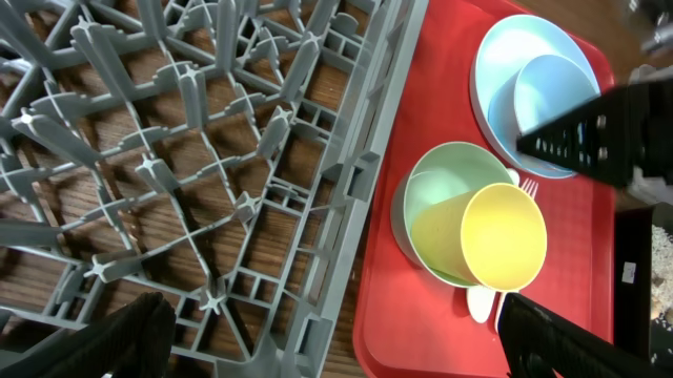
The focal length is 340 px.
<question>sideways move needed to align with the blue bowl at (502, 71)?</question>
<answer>Roughly 181 mm to the right for the blue bowl at (502, 71).</answer>
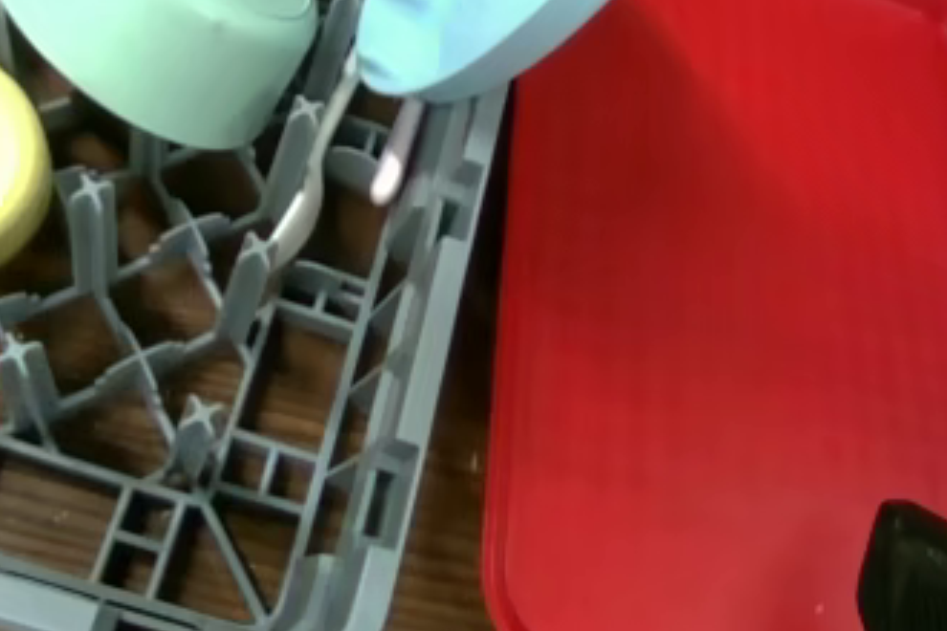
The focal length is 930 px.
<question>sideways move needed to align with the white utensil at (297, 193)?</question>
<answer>Roughly 44 mm to the left for the white utensil at (297, 193).</answer>
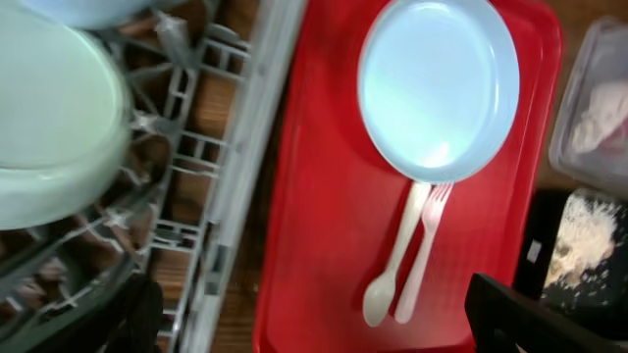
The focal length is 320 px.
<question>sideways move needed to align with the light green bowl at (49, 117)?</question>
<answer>Roughly 121 mm to the left for the light green bowl at (49, 117).</answer>
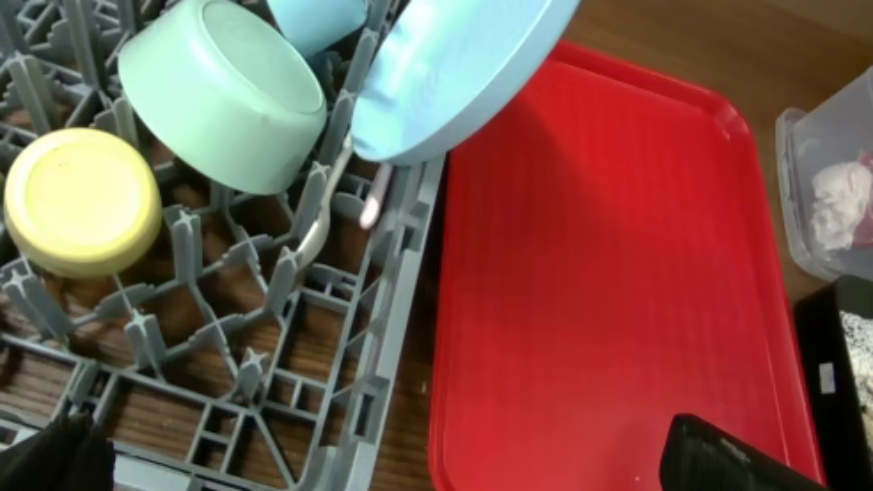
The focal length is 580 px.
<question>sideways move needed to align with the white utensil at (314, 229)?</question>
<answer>Roughly 42 mm to the left for the white utensil at (314, 229).</answer>
